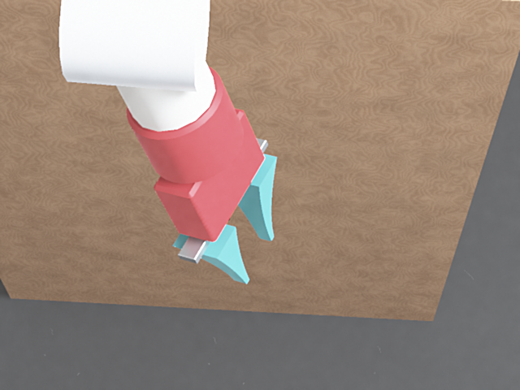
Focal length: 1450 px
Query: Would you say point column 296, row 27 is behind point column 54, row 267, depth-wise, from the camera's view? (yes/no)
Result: No
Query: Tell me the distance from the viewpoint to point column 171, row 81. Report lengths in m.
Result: Around 0.91 m
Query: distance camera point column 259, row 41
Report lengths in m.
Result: Around 1.37 m
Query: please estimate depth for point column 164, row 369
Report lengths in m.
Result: Around 2.08 m
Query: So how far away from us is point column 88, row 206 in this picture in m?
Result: Around 1.77 m
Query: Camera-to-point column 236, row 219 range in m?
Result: Around 1.78 m
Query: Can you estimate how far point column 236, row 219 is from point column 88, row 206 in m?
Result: Around 0.18 m
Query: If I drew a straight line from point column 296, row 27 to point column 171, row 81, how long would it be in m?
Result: Around 0.44 m
